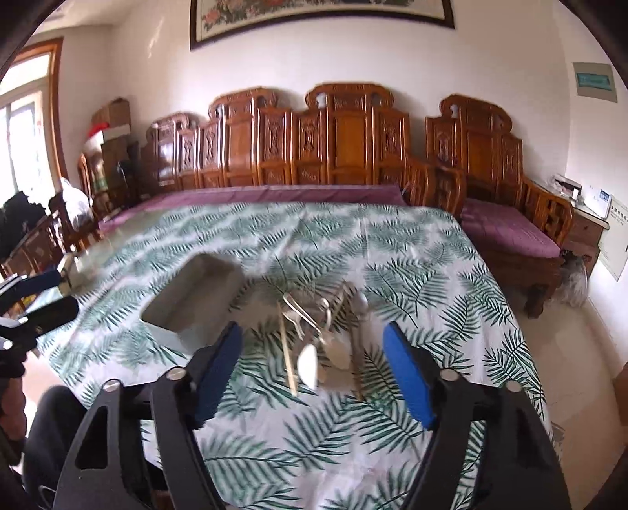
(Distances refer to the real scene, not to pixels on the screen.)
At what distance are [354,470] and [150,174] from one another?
89.06 inches

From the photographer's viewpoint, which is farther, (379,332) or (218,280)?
(218,280)

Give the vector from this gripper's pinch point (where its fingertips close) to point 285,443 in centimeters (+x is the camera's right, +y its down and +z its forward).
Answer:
(-3.2, 16.6, 8.9)

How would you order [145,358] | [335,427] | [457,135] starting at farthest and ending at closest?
[457,135] > [145,358] > [335,427]

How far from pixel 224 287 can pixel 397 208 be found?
0.604 m

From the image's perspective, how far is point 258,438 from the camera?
22.2 centimetres

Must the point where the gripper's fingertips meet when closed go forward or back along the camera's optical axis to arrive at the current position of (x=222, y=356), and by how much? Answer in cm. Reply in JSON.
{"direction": "back", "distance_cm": 3.5}

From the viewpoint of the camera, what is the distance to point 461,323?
34.3 cm

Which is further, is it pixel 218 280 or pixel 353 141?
pixel 353 141

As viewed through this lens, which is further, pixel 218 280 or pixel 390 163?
pixel 390 163

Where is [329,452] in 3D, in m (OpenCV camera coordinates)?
(0.019, 0.207, 0.206)

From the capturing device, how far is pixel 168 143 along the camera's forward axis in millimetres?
1493

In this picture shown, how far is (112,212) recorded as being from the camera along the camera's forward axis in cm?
135.1

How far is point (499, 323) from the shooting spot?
1.077 feet

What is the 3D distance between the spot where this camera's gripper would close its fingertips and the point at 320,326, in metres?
0.247

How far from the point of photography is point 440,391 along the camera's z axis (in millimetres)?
68

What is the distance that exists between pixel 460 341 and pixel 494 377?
86 millimetres

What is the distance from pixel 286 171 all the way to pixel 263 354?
1.291 m

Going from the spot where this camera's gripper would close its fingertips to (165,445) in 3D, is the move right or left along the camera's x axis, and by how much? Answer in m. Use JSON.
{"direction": "left", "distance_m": 0.041}

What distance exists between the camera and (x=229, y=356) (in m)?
0.102

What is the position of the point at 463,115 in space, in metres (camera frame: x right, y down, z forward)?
(0.896, -0.891, 1.023)

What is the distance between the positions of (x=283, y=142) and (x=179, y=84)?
1062 millimetres

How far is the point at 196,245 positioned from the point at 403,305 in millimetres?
540

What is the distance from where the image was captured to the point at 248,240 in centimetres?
61.7

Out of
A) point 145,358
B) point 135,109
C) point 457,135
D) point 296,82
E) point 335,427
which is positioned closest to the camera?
point 335,427

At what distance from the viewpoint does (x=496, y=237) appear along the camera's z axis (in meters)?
0.769

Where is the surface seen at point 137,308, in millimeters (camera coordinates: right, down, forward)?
(-372, 92, 408)
